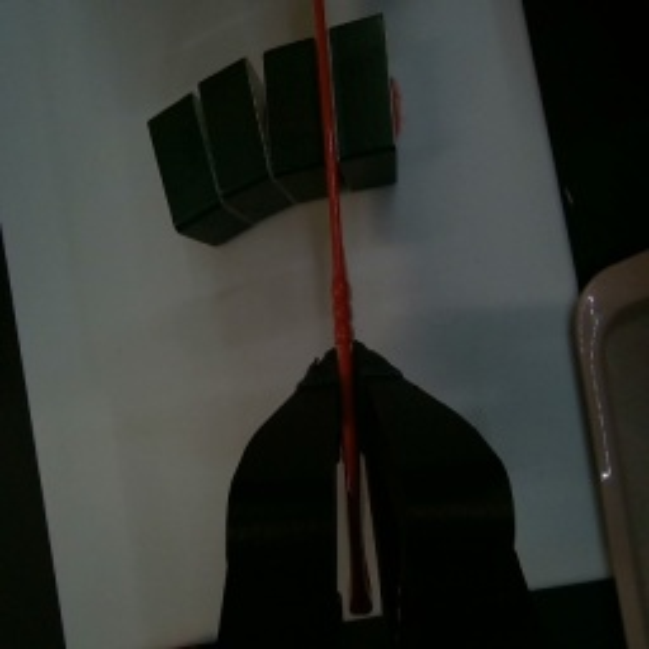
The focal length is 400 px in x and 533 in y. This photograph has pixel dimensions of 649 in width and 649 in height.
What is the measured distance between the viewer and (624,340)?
0.143 metres

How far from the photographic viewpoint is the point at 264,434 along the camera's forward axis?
8.8cm

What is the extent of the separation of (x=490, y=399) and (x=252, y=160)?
11.1 cm

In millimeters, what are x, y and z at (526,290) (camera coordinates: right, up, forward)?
(76, 10, 151)

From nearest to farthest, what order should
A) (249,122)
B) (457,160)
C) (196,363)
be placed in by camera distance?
1. (249,122)
2. (457,160)
3. (196,363)

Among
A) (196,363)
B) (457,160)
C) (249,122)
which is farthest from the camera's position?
(196,363)

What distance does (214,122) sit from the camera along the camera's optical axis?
137 mm

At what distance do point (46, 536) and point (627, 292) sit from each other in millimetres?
271

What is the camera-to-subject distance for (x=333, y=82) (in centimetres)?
12.9

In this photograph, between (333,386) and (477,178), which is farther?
(477,178)

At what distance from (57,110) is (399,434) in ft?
0.686

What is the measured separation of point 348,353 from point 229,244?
0.258 ft

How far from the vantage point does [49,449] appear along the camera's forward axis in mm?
197

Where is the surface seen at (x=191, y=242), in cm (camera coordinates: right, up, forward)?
(-6.2, 2.8, 18.0)

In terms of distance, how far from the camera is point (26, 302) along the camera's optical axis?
0.654 feet

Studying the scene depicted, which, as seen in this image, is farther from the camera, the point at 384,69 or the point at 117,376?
the point at 117,376

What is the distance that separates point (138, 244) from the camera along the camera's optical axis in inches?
7.30

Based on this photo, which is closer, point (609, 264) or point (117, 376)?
point (609, 264)

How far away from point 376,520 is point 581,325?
0.098m

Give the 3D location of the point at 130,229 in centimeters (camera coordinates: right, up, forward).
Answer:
(-9.3, 3.4, 18.6)

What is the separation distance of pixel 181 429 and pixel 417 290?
0.115 meters

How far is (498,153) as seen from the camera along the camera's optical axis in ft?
0.501

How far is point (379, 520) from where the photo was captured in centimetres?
10.9
